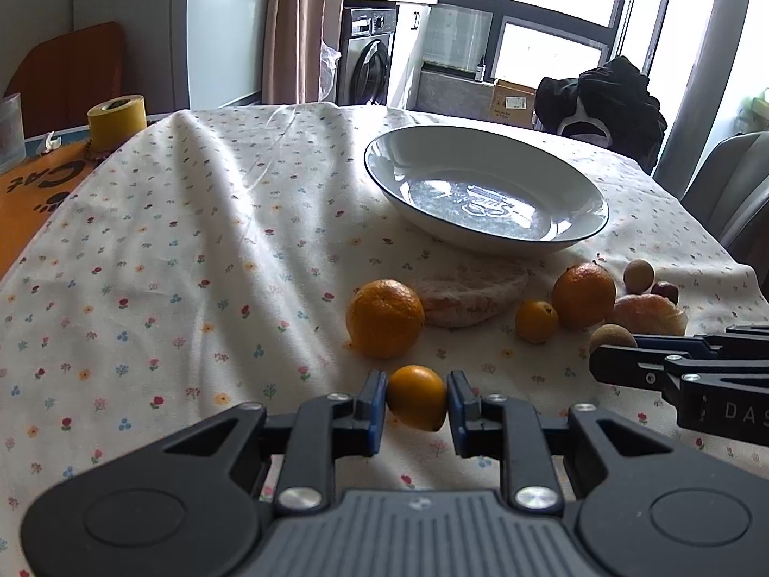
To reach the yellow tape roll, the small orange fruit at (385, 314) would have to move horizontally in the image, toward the left.
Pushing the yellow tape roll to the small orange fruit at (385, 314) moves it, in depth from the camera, closer
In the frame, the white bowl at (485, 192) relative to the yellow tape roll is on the right.
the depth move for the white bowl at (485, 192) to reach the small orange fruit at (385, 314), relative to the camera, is closer
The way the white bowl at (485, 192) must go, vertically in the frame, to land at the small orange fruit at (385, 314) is down.
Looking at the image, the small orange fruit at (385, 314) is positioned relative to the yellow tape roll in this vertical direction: down.
